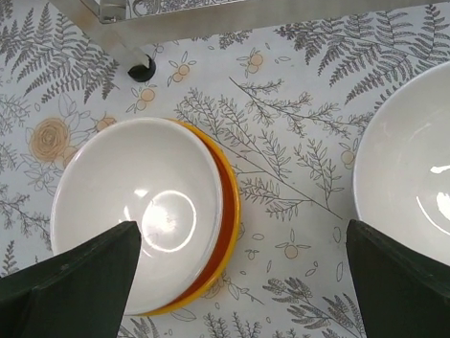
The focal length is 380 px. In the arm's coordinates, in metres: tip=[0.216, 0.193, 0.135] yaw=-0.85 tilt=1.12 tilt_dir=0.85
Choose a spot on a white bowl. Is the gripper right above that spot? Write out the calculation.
White bowl: pixel (146, 171)
Spot straight below the gripper: (285, 247)
Gap right in the image ≈ -0.090 m
Gap up in the image ≈ 0.050 m
Image right, in the arm's axes = (cos(yaw), sin(yaw)) = (cos(-0.85), sin(-0.85)) = (0.660, -0.751)
Image up, in the arm's axes = (-sin(yaw), cos(yaw)) = (0.751, 0.660)
Move = gap right × image right + gap up × image up = -0.090 × (0.660, -0.751) + 0.050 × (0.751, 0.660) = (-0.022, 0.101) m
Goal = tip + move = (0.216, 0.193) + (-0.022, 0.101) = (0.194, 0.294) m
Length of the move = √((-0.022)² + 0.101²) = 0.103 m
Lined up (within 0.02 m)? 0.103 ≥ 0.02, so no
